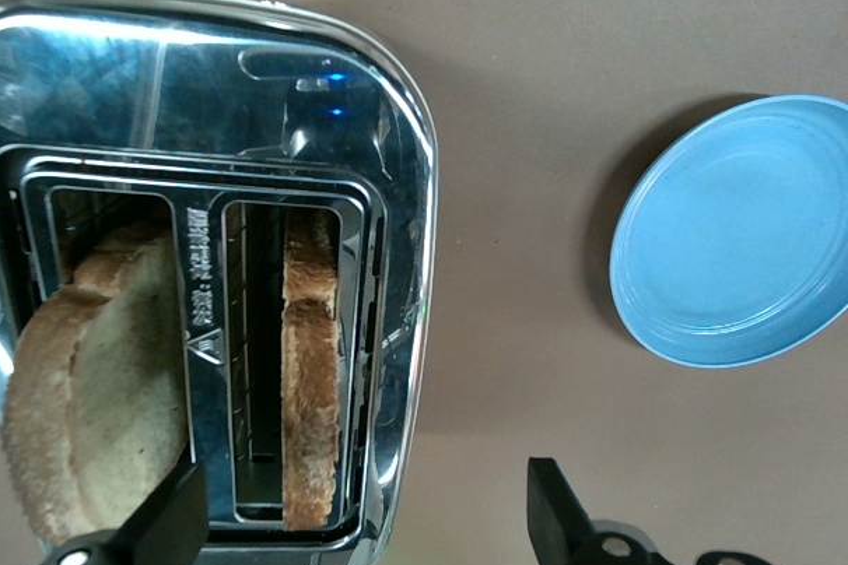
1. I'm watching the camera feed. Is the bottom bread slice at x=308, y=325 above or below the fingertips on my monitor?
above
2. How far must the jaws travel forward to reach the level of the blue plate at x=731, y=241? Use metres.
0.222
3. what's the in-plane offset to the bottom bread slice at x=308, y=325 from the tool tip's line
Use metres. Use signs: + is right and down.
[-0.019, -0.045]
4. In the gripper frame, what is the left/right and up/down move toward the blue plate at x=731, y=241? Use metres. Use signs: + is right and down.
[0.240, -0.062]
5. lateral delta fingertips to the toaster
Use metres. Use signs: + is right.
-0.072
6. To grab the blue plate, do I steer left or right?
right
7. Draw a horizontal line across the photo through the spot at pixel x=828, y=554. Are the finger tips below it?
no
